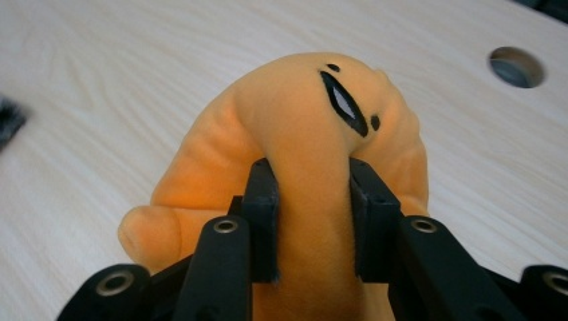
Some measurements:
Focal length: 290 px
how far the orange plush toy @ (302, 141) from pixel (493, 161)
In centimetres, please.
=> 20.9 cm
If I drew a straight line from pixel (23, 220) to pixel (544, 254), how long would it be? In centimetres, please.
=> 35.6 cm
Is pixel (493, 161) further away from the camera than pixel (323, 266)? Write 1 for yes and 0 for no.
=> 1
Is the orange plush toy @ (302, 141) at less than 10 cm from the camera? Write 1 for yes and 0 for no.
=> 1
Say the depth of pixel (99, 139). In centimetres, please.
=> 22.8 cm
